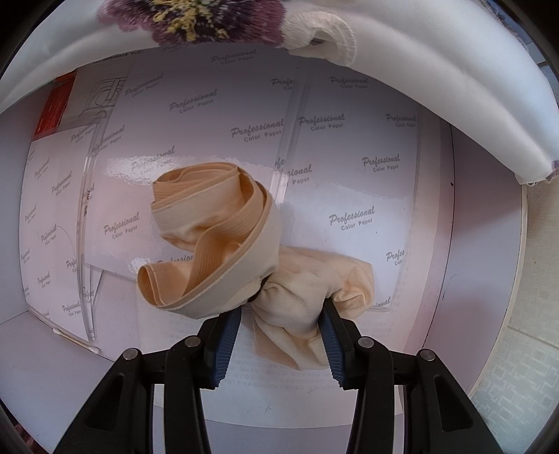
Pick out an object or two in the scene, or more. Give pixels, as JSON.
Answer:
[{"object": "flowered bedding", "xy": [419, 70]}, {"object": "crumpled beige stocking-like cloth", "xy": [217, 244]}]

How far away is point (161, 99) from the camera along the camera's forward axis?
4.39 inches

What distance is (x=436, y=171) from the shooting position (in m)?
0.139

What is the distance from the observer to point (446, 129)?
138 mm

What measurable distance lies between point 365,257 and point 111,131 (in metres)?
0.209

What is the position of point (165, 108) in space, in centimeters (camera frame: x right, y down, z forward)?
(-8.0, -9.6, 11.3)

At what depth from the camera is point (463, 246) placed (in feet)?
0.422

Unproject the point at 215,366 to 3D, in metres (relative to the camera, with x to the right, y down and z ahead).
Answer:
(-0.022, 0.042, 0.063)

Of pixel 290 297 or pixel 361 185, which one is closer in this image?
pixel 290 297

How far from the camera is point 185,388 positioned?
4.8cm

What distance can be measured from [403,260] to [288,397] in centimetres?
13.6

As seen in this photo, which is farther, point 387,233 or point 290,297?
point 387,233

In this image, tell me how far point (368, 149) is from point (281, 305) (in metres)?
0.118

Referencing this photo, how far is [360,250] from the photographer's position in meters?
0.134

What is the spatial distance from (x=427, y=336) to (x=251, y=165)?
0.202m

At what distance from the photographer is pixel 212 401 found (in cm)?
13.0

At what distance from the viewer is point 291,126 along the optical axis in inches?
4.86
